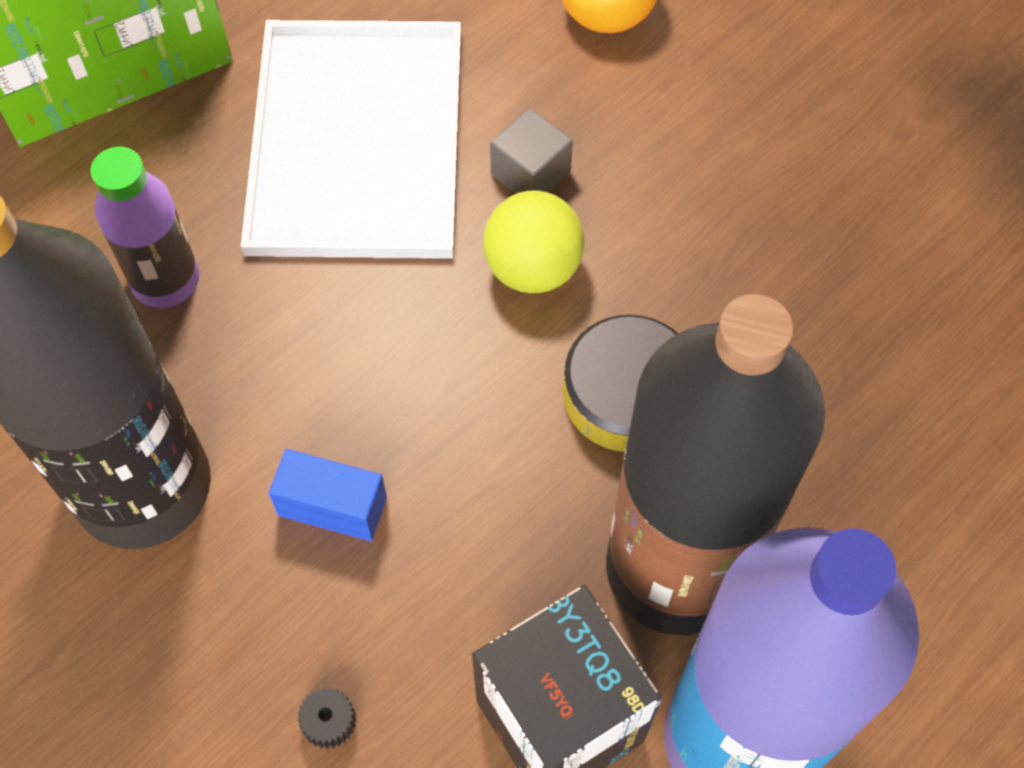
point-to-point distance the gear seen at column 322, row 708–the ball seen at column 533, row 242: 31.3 cm
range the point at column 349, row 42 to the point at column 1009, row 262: 49.4 cm
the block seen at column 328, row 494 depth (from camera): 84.3 cm
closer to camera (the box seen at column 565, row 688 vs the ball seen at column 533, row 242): the box
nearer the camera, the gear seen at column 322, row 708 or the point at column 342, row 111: the gear seen at column 322, row 708
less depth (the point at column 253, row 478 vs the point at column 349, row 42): the point at column 253, row 478
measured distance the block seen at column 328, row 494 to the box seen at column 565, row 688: 20.3 cm
